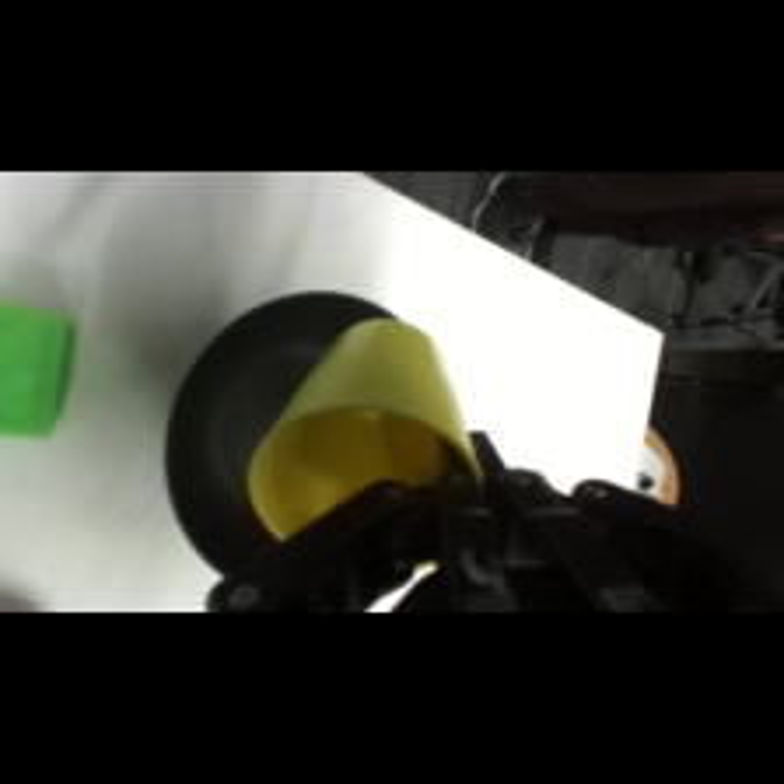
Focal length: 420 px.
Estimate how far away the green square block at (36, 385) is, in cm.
17.7
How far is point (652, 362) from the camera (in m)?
0.532
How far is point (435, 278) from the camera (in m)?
0.343
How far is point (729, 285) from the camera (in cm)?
195.1
